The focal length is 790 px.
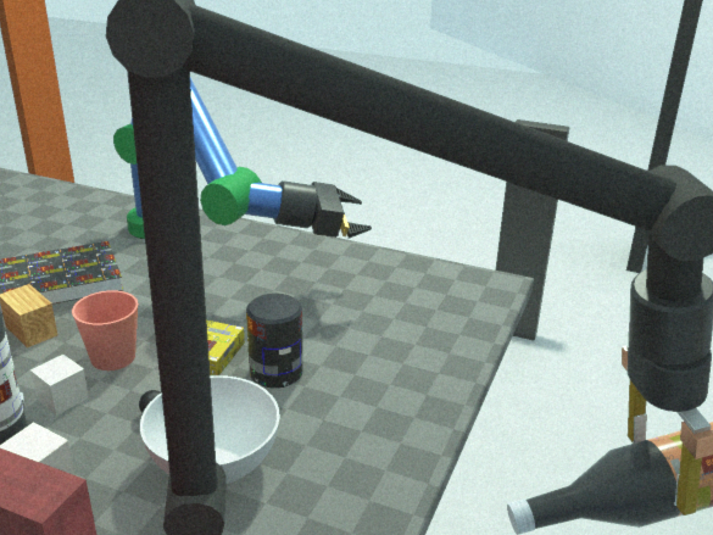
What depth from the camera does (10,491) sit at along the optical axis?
24.3 cm

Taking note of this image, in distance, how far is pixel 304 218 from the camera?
1.202 m

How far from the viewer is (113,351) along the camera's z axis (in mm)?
1073

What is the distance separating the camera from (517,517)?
761mm

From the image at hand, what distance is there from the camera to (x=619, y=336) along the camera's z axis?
251.5cm

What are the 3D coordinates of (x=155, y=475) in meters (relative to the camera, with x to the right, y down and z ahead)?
(-0.235, 0.243, 0.918)

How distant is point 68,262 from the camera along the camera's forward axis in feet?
4.282

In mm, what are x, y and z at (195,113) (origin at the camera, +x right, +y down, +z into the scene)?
(-250, -238, 1222)

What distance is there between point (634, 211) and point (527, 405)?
169.2 cm

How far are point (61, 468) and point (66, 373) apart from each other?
0.157m

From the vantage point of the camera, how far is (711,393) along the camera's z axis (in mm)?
2278

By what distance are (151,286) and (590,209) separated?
0.337 meters

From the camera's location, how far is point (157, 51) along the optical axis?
1.641 feet

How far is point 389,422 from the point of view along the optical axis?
101.3 centimetres

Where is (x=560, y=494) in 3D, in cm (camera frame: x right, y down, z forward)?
(19.6, 21.9, 77.2)
